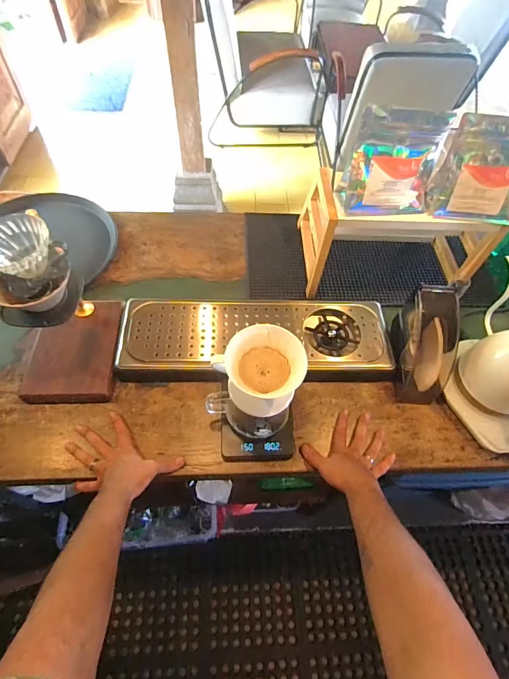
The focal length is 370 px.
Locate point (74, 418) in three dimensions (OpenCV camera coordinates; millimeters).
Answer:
(-331, 144, 683)

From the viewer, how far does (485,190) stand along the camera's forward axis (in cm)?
63.6

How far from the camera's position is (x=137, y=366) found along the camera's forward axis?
0.697 m

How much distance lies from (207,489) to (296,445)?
511 millimetres

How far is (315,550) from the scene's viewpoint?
137.1 centimetres

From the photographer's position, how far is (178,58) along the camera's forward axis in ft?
4.823

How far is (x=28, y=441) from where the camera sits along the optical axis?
2.172 ft

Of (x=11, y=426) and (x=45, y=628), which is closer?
(x=45, y=628)

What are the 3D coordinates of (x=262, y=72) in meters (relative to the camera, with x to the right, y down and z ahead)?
(0.049, -1.692, 2.353)

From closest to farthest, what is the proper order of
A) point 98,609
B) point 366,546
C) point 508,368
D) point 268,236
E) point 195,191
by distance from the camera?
point 98,609 → point 366,546 → point 508,368 → point 268,236 → point 195,191

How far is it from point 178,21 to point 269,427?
5.081 ft

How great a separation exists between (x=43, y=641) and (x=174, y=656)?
613 millimetres

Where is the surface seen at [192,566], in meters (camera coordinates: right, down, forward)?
(-0.230, 0.845, 1.382)

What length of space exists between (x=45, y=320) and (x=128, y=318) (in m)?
0.199

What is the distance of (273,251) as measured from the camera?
3.129 ft

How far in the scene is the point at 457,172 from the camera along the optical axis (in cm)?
62.2

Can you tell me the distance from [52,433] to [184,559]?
0.972 meters

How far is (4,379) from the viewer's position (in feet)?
2.337

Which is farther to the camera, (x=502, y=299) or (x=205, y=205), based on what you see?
(x=205, y=205)

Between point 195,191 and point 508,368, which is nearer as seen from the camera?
point 508,368

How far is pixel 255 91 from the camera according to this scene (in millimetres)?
2425

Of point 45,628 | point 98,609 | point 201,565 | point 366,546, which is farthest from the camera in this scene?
point 201,565

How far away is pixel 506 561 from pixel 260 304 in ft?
5.152
